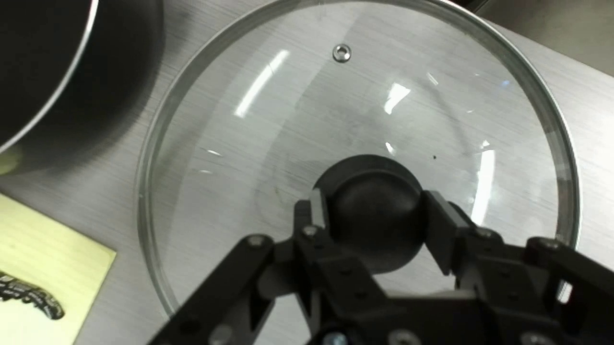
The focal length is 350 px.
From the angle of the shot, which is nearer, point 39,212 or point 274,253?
point 274,253

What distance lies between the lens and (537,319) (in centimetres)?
7.9

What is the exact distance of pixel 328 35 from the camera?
0.28m

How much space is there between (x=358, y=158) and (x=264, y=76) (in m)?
0.14

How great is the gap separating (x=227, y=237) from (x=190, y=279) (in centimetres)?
4.7

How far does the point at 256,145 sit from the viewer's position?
285mm

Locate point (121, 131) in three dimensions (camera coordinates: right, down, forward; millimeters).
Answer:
(-157, -36, 295)

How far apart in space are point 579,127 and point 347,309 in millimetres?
288

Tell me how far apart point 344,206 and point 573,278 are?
8.4 centimetres

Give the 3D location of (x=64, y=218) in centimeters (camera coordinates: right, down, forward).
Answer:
(-20.8, 3.8, 30.1)

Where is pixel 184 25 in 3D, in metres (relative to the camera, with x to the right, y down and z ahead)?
(-0.101, -0.121, 0.286)

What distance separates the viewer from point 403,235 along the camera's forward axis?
0.16 meters

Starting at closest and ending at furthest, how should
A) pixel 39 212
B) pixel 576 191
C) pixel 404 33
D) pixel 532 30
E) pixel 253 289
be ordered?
1. pixel 253 289
2. pixel 576 191
3. pixel 404 33
4. pixel 39 212
5. pixel 532 30

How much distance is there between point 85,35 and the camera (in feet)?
0.58

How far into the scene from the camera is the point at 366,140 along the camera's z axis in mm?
277

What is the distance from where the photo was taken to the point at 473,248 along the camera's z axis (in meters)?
0.12

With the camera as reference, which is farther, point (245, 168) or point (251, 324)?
point (245, 168)

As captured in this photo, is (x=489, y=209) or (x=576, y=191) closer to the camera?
(x=576, y=191)

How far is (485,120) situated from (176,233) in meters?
0.27

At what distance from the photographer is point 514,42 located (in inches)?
10.80

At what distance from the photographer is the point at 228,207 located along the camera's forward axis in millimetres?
290

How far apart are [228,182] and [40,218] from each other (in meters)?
0.17

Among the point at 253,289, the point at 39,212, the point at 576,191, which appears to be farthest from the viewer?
the point at 39,212
